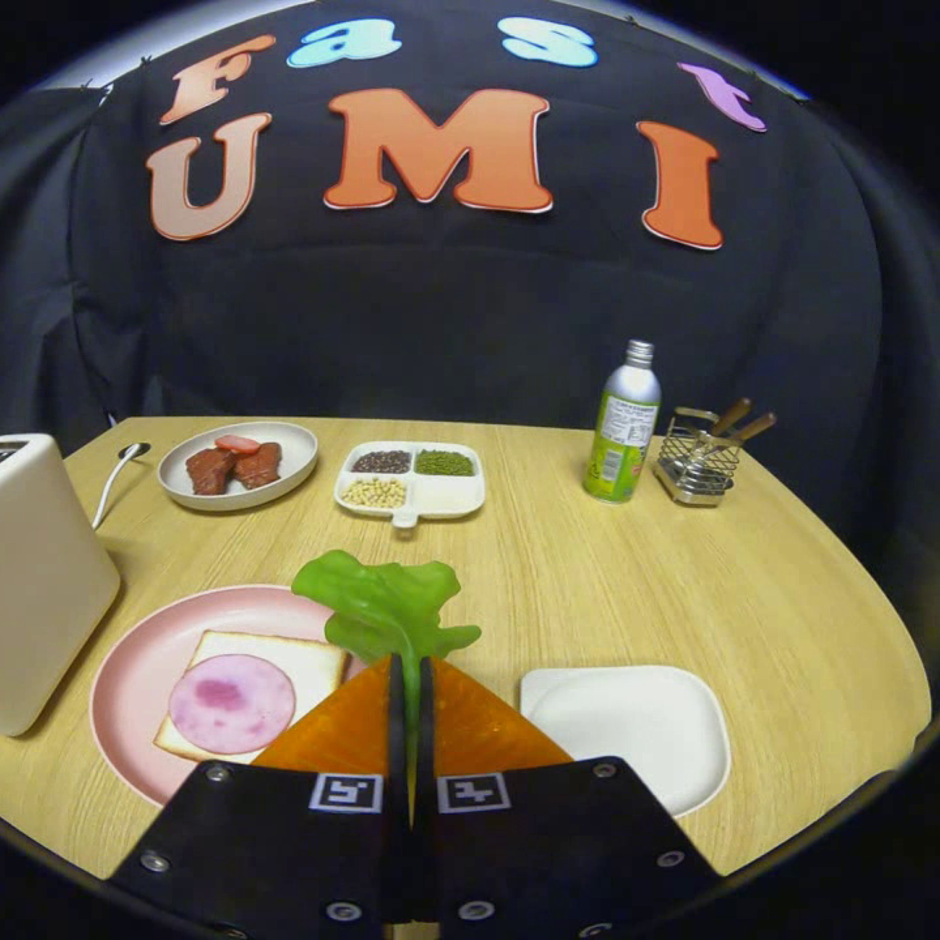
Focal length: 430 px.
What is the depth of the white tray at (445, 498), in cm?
49.3
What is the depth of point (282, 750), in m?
0.081
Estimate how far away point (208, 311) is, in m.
0.731
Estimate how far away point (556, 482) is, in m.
0.535
